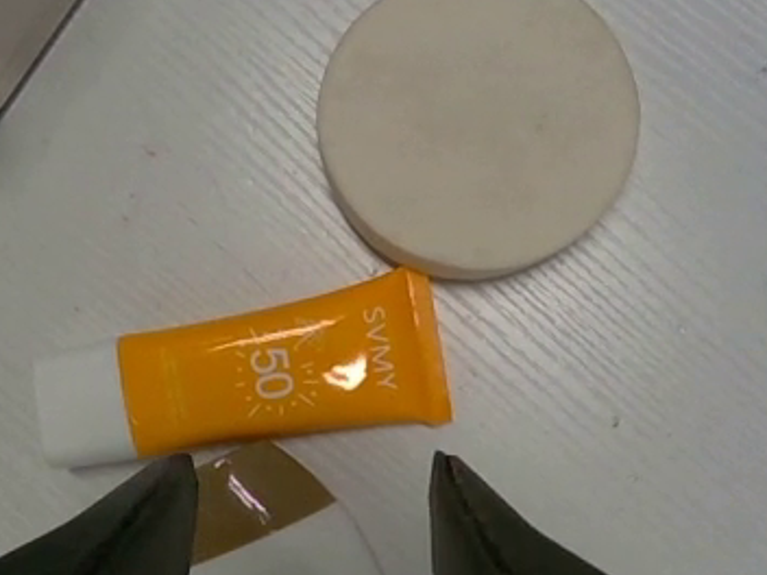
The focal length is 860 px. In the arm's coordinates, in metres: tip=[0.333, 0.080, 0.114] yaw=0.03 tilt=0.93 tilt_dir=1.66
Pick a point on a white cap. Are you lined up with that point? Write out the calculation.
White cap: pixel (81, 417)
Spot straight below the gripper: (356, 452)
Gap right in the picture ≈ -0.076 m
Gap up in the picture ≈ 0.009 m
Picture right, in the arm's axes = (cos(yaw), sin(yaw)) = (cos(0.03), sin(0.03)) = (1.000, 0.030)
Picture up, in the arm's axes = (-sin(yaw), cos(yaw)) = (-0.030, 1.000)
Move = gap right × picture right + gap up × picture up = -0.076 × (1.000, 0.030) + 0.009 × (-0.030, 1.000) = (-0.076, 0.007) m
Goal = tip + move = (0.333, 0.080) + (-0.076, 0.007) = (0.257, 0.087) m
Distance to move = √((-0.076)² + 0.007²) = 0.076 m
Lined up (within 0.02 m)? 0.076 ≥ 0.02, so no
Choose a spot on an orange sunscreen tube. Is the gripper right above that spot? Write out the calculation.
Orange sunscreen tube: pixel (343, 358)
Spot straight below the gripper: (356, 452)
Gap right in the picture ≈ -0.002 m
Gap up in the picture ≈ 0.026 m
Picture right, in the arm's axes = (cos(yaw), sin(yaw)) = (cos(0.03), sin(0.03)) = (1.000, 0.030)
Picture up, in the arm's axes = (-sin(yaw), cos(yaw)) = (-0.030, 1.000)
Move = gap right × picture right + gap up × picture up = -0.002 × (1.000, 0.030) + 0.026 × (-0.030, 1.000) = (-0.003, 0.026) m
Goal = tip + move = (0.333, 0.080) + (-0.003, 0.026) = (0.330, 0.106) m
Distance to move = √((-0.003)² + 0.026²) = 0.026 m
Lined up (within 0.02 m)? 0.026 ≥ 0.02, so no
